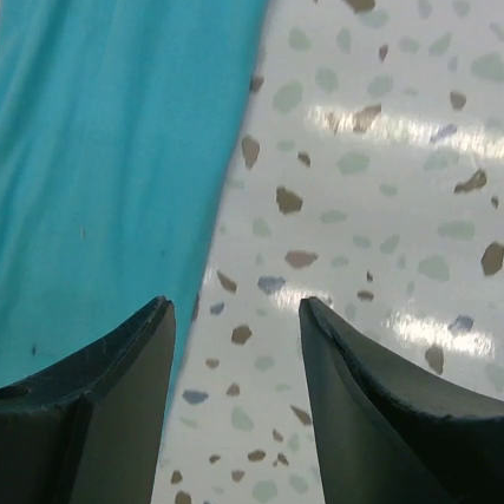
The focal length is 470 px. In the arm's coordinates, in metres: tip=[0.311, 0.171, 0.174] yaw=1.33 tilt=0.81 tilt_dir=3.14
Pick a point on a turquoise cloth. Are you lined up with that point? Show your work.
Turquoise cloth: pixel (126, 57)
Going straight down, the gripper lands at: (298, 255)
Offset right in the picture ≈ -0.115 m
Offset up in the picture ≈ 0.132 m
Picture right, in the arm's axes = (cos(yaw), sin(yaw)) = (cos(1.33), sin(1.33)) = (0.238, 0.971)
Picture up, in the arm's axes = (-sin(yaw), cos(yaw)) = (-0.971, 0.238)
Move = offset right × picture right + offset up × picture up = -0.115 × (0.238, 0.971) + 0.132 × (-0.971, 0.238) = (-0.156, -0.080) m
New position = tip + move = (0.311, 0.171) + (-0.156, -0.080) = (0.155, 0.091) m
Length of the move = √((-0.156)² + (-0.080)²) = 0.175 m
Lined up (within 0.02 m)? 0.175 ≥ 0.02, so no
